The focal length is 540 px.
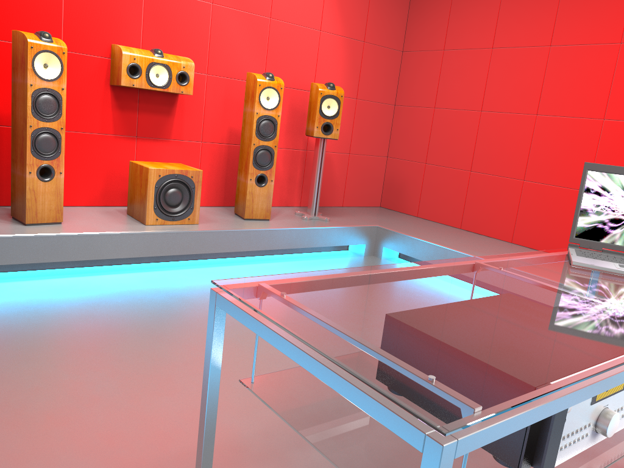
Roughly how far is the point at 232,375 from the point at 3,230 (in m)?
1.62

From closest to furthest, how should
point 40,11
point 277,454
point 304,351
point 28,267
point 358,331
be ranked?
1. point 304,351
2. point 358,331
3. point 277,454
4. point 28,267
5. point 40,11

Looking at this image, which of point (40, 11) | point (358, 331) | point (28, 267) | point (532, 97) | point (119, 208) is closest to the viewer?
point (358, 331)

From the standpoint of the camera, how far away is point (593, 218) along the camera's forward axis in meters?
1.69

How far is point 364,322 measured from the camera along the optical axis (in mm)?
877

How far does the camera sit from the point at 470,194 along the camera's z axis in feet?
15.0

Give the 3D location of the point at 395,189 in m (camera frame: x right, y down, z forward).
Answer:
(0.81, -0.44, 5.26)

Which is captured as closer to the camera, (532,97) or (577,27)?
(577,27)

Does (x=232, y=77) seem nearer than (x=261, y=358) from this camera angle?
No

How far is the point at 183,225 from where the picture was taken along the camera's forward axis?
138 inches

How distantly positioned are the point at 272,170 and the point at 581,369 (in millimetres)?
3265

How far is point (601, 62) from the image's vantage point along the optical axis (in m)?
3.70

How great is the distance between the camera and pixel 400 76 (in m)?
5.16

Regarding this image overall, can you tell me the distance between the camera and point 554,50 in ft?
13.0

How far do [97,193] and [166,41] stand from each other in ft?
3.83

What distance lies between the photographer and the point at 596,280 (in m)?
1.37

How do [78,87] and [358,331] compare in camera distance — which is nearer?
[358,331]

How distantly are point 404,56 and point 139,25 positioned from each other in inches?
99.6

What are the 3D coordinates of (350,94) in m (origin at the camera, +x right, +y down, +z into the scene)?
(0.35, -1.26, 4.88)

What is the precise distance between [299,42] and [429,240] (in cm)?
194

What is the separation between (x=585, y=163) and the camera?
172 centimetres

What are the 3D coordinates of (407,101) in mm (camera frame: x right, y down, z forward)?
(901, -1252, 5104)

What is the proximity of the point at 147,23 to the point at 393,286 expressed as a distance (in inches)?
129
